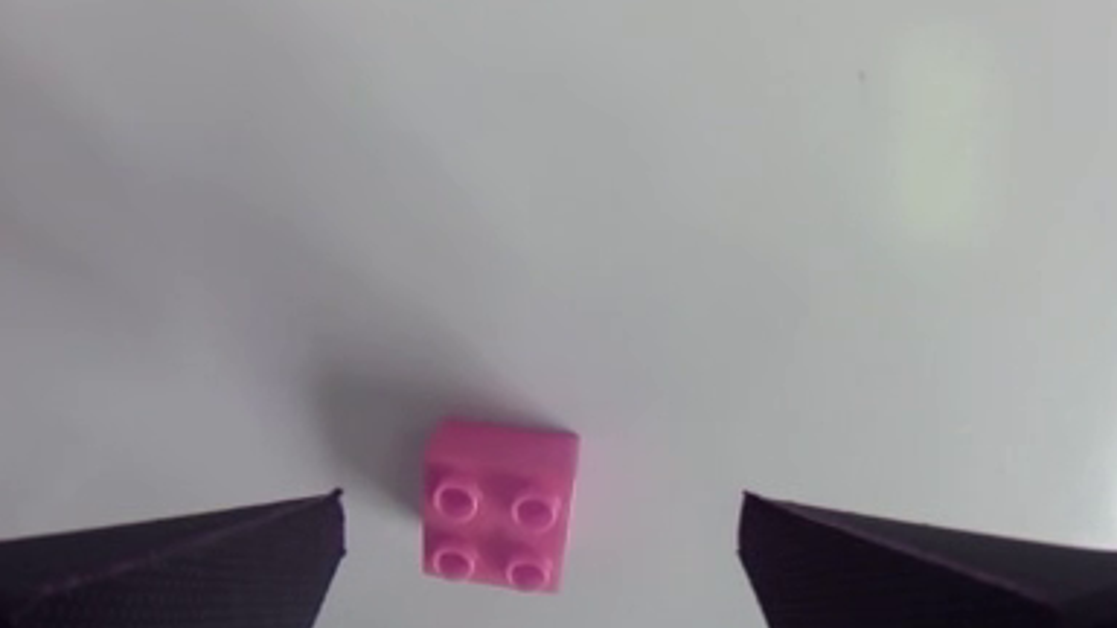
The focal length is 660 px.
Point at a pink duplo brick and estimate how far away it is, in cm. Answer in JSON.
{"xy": [501, 466], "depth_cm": 13.5}
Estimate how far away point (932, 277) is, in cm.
13.0
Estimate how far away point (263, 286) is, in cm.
14.4
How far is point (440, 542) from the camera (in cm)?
13.7
